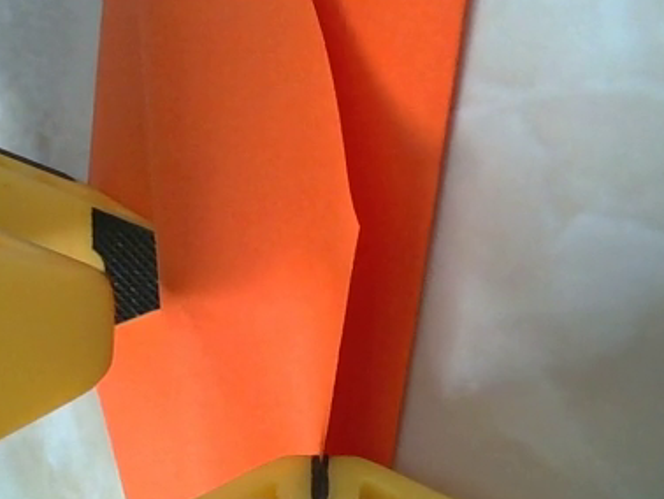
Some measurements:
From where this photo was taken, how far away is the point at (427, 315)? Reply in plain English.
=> Seen from the camera, the point at (427, 315) lies at a depth of 9.0 cm.
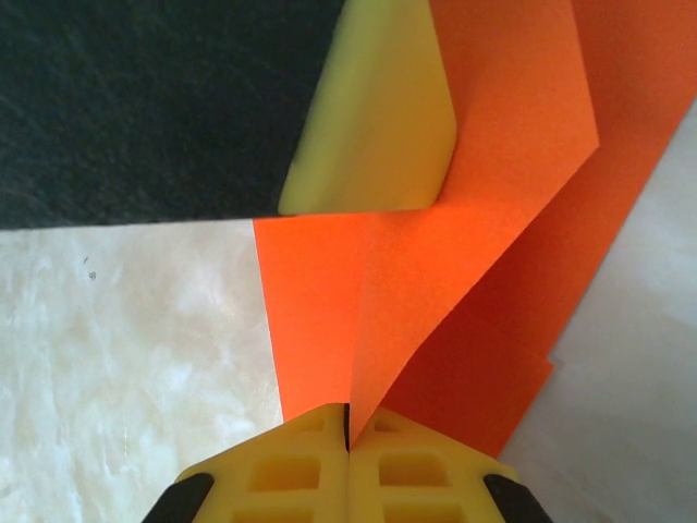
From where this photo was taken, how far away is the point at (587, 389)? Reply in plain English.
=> Seen from the camera, the point at (587, 389) lies at a depth of 8.5 cm.
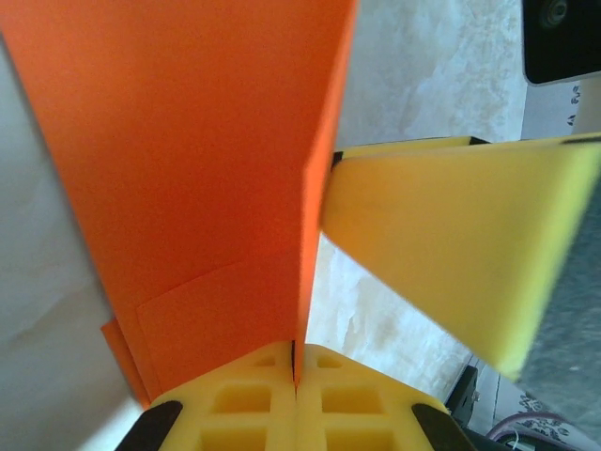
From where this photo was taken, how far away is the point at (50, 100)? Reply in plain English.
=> Seen from the camera, the point at (50, 100) lies at a depth of 6.5 cm.
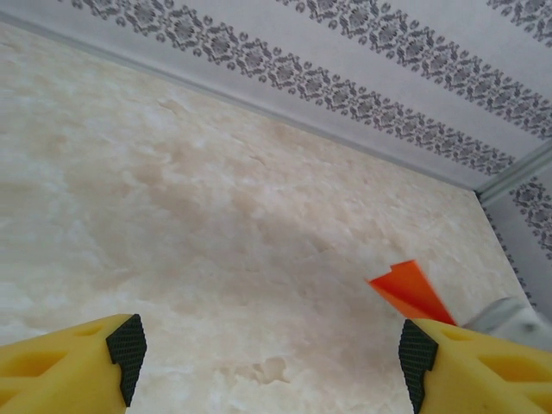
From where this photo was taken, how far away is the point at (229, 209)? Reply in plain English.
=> Seen from the camera, the point at (229, 209) lies at a depth of 46.2 cm.
